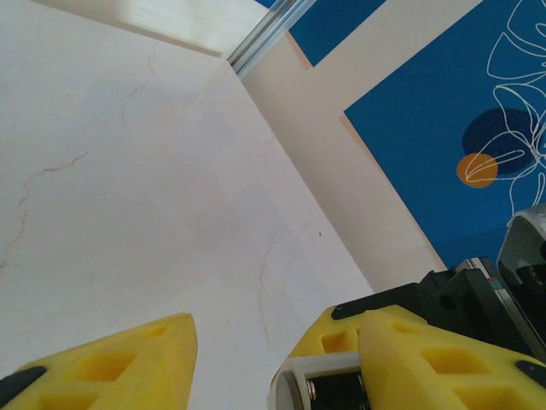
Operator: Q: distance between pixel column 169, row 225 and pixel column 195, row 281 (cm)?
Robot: 6.8 centimeters
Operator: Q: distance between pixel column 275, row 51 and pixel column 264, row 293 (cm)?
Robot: 53.9 centimeters
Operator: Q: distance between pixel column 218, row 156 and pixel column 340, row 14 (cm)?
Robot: 39.4 centimeters
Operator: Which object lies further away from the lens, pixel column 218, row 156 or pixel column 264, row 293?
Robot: pixel column 218, row 156
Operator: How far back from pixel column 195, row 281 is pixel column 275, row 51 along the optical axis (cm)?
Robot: 37.4 centimeters
